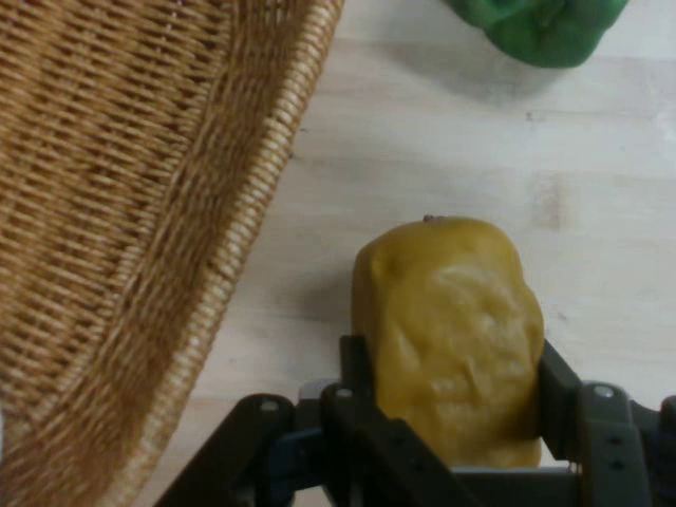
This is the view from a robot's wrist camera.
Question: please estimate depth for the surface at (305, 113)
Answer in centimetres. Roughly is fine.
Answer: 25 centimetres.

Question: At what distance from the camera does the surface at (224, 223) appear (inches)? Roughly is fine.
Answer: 7 inches.

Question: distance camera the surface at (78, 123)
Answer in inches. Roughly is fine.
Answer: 10 inches.

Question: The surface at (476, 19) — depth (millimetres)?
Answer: 250 millimetres.

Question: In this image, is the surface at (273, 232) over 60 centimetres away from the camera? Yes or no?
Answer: No.

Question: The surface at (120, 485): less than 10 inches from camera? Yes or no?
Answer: Yes.

